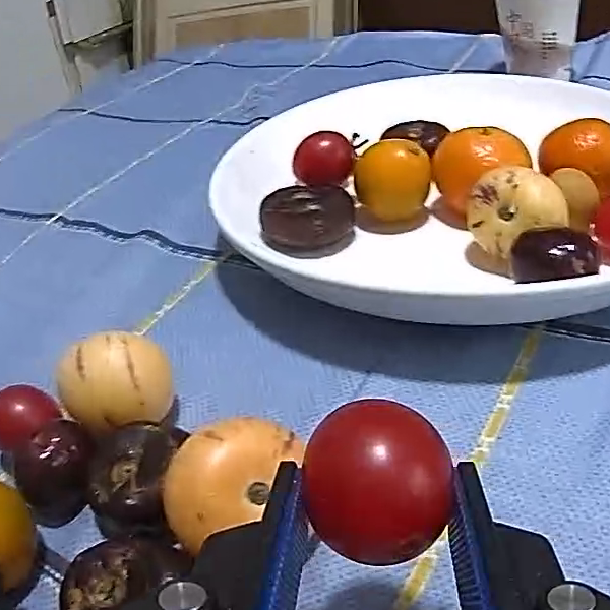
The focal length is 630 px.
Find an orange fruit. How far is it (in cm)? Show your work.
Position in the image: (474, 150)
Opposite edges: (438, 187), (510, 134)
Size in pixels = √((510 - 438)² + (187 - 134)²) = 89 px
Actual size ≈ 4.2 cm
Depth = focal length × actual size / size in pixels = 630 × 4.2 / 89 = 29.7 cm
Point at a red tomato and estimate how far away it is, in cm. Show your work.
Position in the image: (377, 472)
Opposite edges: (377, 400), (377, 564)
Size in pixels = 564 - 400 = 164 px
Actual size ≈ 3.1 cm
Depth = focal length × actual size / size in pixels = 630 × 3.1 / 164 = 11.9 cm
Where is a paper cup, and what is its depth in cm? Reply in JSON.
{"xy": [536, 8], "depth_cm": 42.5}
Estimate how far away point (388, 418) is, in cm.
11.7
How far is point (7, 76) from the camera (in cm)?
122.5
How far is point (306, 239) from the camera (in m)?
0.265
